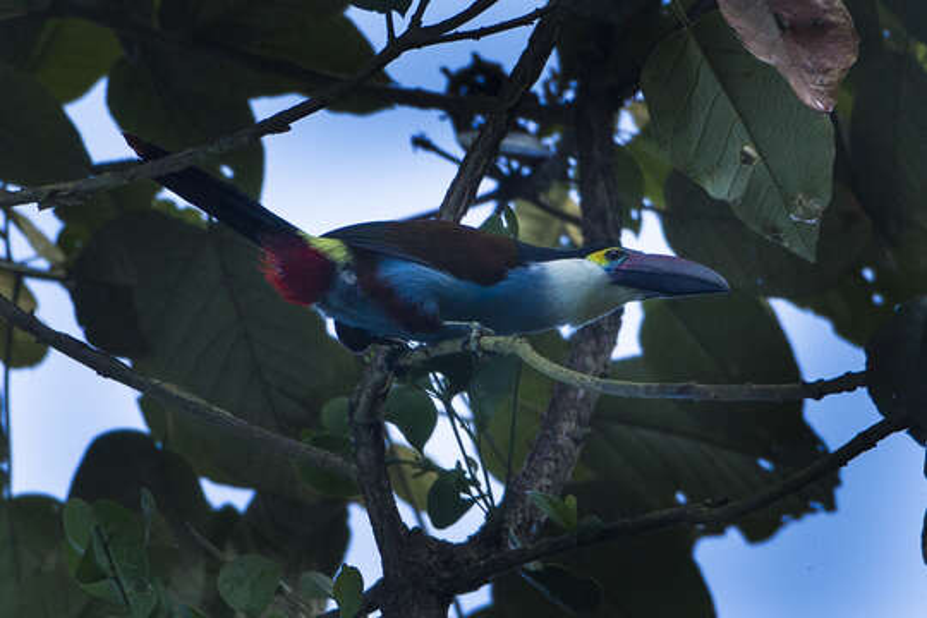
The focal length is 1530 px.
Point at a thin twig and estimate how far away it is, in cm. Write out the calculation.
Location: (648, 388)
Endpoints: (411, 354), (864, 385)
Apparent size = √((864 - 411)² + (385 - 354)²) = 454 px
True size ≈ 28.2 cm
Distance from the camera = focal length × true size / apparent size = 1530 × 28.2 / 454 = 95.0 cm
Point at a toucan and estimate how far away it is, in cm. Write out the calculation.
Location: (435, 273)
Endpoints: (126, 139), (723, 289)
Apparent size = √((723 - 126)² + (289 - 139)²) = 616 px
True size ≈ 44.1 cm
Distance from the camera = focal length × true size / apparent size = 1530 × 44.1 / 616 = 109.5 cm
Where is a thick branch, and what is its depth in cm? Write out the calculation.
Location: (673, 515)
Endpoints: (447, 584), (903, 426)
Apparent size = √((903 - 447)² + (584 - 426)²) = 483 px
True size ≈ 32.9 cm
Distance from the camera = focal length × true size / apparent size = 1530 × 32.9 / 483 = 104.2 cm
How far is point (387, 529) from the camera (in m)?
1.075
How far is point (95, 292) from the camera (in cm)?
143.7
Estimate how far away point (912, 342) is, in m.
1.088
